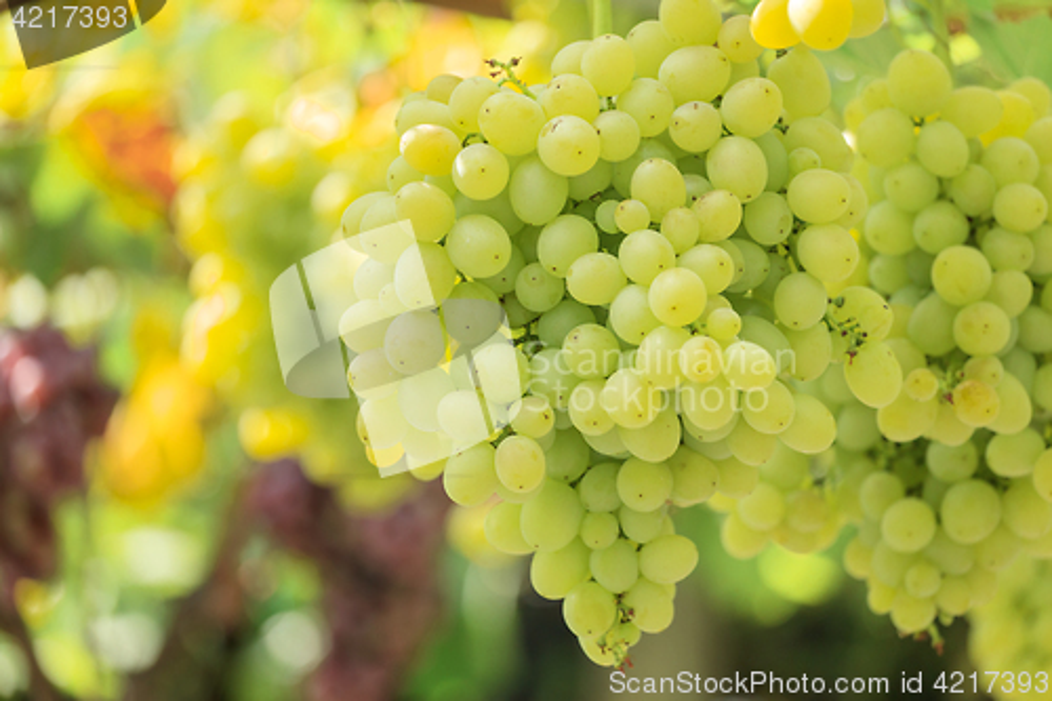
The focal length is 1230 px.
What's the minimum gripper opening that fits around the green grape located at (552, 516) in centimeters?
1.7 cm
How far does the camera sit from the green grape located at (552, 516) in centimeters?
35.2 cm
